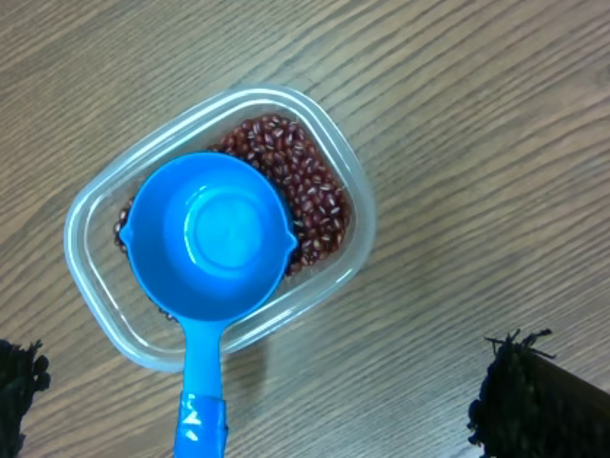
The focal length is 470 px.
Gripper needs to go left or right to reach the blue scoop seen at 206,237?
left
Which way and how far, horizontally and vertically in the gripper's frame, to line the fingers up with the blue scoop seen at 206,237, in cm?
3.3 to the left, 6.5 down
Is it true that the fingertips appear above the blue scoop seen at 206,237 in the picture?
no
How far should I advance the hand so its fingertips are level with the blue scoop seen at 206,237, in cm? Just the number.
16.5
